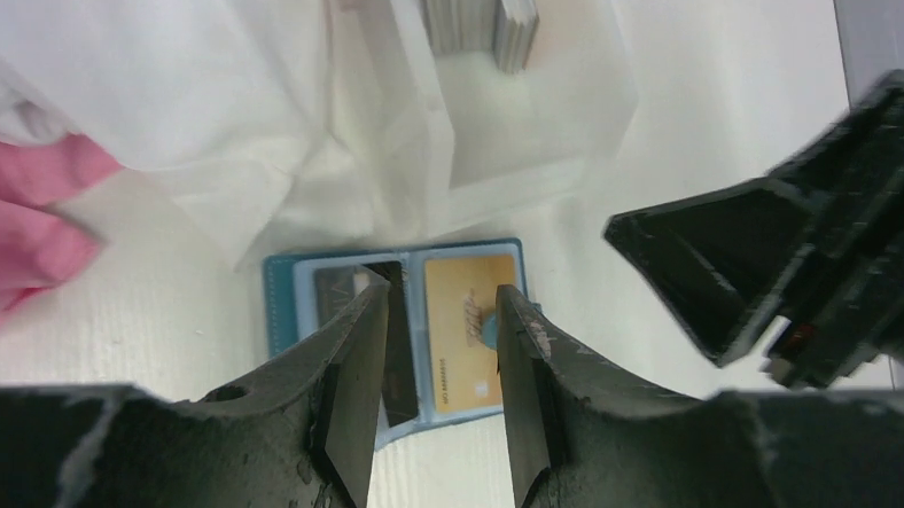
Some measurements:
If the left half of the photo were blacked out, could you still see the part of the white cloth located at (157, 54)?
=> no
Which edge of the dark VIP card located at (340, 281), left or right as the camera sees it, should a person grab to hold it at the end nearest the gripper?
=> right
